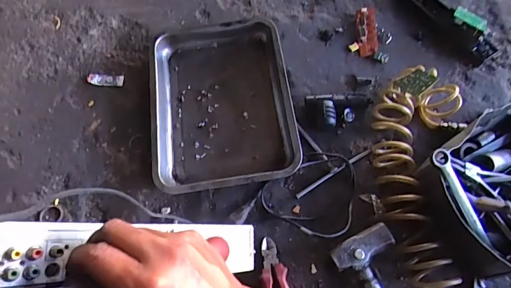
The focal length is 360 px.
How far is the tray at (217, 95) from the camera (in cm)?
70.0
